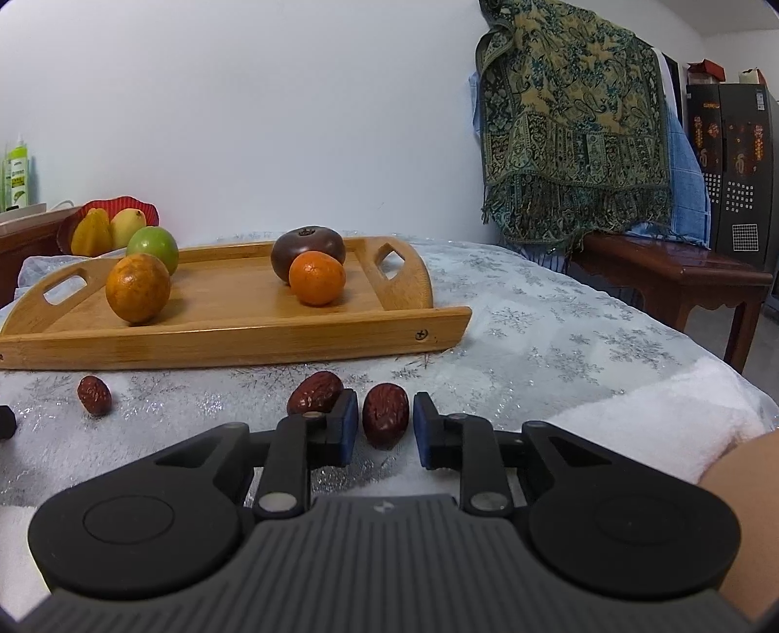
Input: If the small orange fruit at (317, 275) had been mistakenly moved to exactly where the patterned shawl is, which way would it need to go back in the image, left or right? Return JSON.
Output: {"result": "left"}
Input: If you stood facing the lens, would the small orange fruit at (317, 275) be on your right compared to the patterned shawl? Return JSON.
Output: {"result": "yes"}
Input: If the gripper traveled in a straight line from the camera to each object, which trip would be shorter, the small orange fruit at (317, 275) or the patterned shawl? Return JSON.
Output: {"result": "the small orange fruit"}
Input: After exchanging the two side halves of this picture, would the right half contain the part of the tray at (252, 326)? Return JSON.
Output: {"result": "yes"}
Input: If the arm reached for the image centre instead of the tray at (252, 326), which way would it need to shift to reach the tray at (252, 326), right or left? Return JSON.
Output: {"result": "left"}
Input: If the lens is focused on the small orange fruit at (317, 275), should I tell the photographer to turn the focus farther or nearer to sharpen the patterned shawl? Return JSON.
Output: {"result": "farther"}
